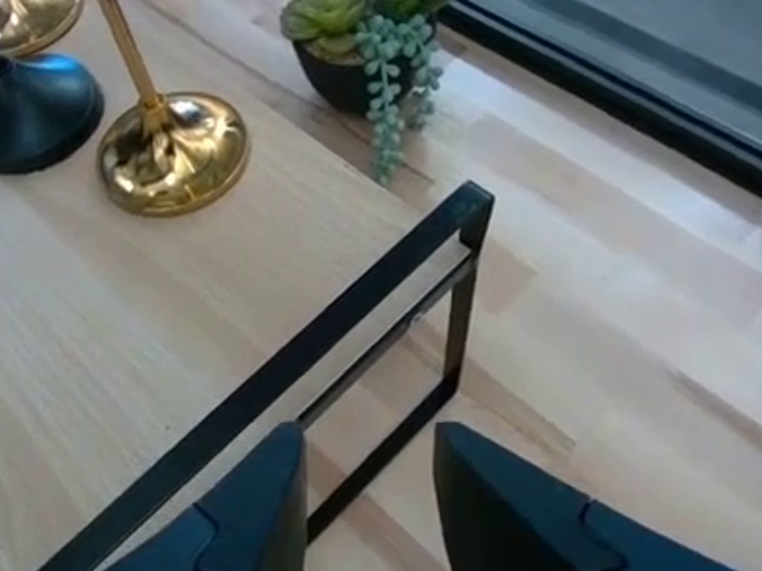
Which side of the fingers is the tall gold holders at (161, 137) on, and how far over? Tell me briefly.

Close to 77 mm to the left.

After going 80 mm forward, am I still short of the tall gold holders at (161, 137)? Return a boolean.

true

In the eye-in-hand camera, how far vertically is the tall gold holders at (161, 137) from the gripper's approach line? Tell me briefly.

Should be 45 mm up.

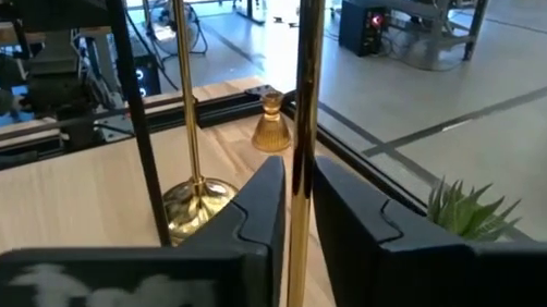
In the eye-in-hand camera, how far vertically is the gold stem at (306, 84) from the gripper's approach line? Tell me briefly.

Should be 32 mm up.

